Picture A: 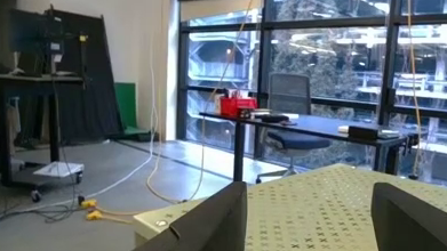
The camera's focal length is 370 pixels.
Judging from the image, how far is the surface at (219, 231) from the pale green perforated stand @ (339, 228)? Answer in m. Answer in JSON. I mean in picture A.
{"value_m": 0.26}

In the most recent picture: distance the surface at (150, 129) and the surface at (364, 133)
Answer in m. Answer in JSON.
{"value_m": 3.75}

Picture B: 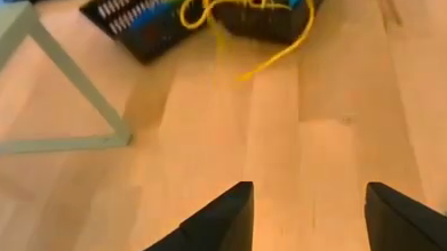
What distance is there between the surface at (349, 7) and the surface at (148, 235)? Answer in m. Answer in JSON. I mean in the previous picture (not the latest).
{"value_m": 3.70}

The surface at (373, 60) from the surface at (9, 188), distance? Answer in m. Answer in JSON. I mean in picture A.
{"value_m": 3.40}

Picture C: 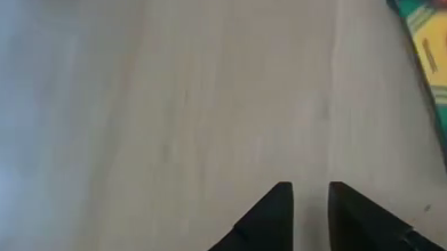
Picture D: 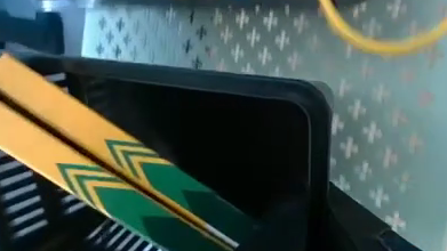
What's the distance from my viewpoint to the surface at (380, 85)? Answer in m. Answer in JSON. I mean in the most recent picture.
{"value_m": 0.14}

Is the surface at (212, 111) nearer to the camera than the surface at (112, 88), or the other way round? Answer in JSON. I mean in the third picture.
{"value": "surface at (212, 111)"}

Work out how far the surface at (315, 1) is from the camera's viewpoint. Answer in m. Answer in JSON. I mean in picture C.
{"value_m": 0.14}

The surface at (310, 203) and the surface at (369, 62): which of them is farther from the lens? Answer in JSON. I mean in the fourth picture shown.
{"value": "surface at (369, 62)"}

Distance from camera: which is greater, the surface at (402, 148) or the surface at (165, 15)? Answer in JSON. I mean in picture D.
{"value": "surface at (165, 15)"}

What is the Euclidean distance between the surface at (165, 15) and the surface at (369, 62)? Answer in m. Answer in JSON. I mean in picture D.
{"value_m": 0.12}

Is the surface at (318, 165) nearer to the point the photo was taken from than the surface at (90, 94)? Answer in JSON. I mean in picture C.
{"value": true}

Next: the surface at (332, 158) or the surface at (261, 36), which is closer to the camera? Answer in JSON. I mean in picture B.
{"value": "surface at (332, 158)"}

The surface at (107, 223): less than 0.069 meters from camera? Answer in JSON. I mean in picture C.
{"value": false}

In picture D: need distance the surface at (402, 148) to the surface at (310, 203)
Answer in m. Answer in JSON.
{"value_m": 0.07}

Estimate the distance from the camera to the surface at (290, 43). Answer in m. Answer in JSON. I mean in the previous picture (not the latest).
{"value_m": 0.14}

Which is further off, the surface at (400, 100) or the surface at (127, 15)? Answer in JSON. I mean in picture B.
{"value": "surface at (127, 15)"}

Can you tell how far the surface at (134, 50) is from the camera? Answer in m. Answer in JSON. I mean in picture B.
{"value_m": 0.44}

